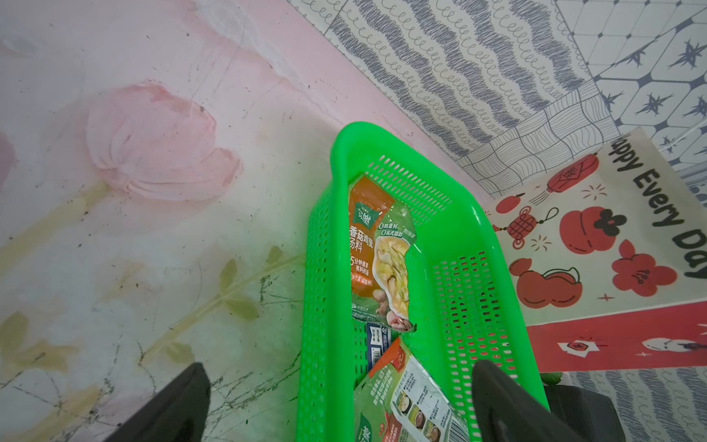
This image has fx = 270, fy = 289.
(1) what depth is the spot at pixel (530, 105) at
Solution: Approximately 571 mm.
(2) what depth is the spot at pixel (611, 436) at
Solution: Approximately 466 mm.
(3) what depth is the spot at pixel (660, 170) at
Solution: Approximately 285 mm.
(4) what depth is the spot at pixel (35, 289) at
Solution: Approximately 144 mm.
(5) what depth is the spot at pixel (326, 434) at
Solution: Approximately 134 mm.
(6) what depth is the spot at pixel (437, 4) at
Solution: Approximately 448 mm.
